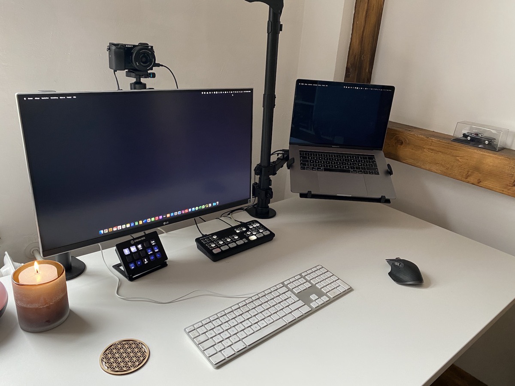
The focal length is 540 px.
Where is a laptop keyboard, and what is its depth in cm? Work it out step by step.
Location: (338, 162)
Opposite edges: (300, 159), (376, 165)
Apparent size = √((376 - 300)² + (165 - 159)²) = 76 px
True size ≈ 25.3 cm
Depth = focal length × true size / apparent size = 540 × 25.3 / 76 = 179.8 cm
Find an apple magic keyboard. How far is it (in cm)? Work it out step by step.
Location: (265, 314)
Opposite edges: (198, 347), (339, 277)
Apparent size = √((339 - 198)² + (347 - 277)²) = 157 px
True size ≈ 35.9 cm
Depth = focal length × true size / apparent size = 540 × 35.9 / 157 = 123.5 cm
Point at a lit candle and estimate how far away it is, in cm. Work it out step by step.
Location: (40, 295)
Opposite edges: (39, 260), (41, 330)
Apparent size = √((41 - 39)² + (330 - 260)²) = 70 px
True size ≈ 14.8 cm
Depth = focal length × true size / apparent size = 540 × 14.8 / 70 = 114.2 cm
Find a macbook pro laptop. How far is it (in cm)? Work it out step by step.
Location: (340, 140)
Opposite edges: (334, 82), (347, 198)
Apparent size = √((347 - 334)² + (198 - 82)²) = 117 px
True size ≈ 38.5 cm
Depth = focal length × true size / apparent size = 540 × 38.5 / 117 = 177.7 cm
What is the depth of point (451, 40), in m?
1.752
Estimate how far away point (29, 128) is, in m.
1.115
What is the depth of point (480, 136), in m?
1.685
